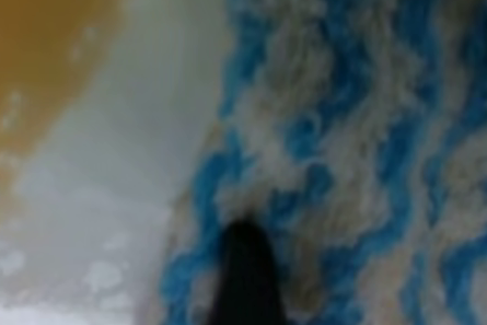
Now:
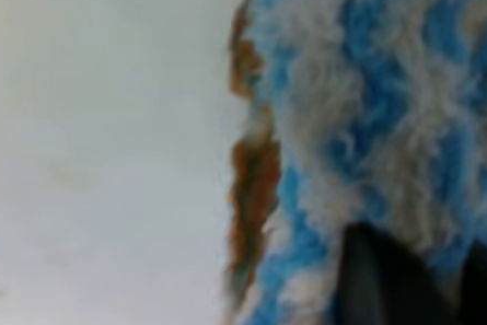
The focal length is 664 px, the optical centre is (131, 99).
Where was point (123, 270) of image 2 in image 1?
out of view
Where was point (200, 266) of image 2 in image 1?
out of view
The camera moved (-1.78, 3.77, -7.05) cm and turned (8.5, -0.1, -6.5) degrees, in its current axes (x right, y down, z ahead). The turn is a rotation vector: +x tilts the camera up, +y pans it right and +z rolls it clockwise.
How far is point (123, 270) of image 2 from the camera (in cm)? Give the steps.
In image 1: out of view, so can't triangulate
Depth by eye ≈ 20.3 cm
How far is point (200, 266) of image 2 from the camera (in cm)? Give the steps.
In image 1: out of view, so can't triangulate
Depth by eye ≈ 20.4 cm
